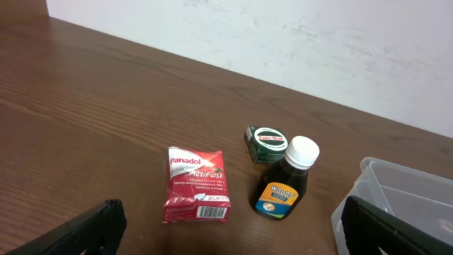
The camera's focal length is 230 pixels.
### Tell me how wide the white cap near (x=302, y=149) is. (Unit: millimetres)
28mm

### How far from the camera would you say the small green box near (x=266, y=141) is? (Unit: millimetres)
359mm

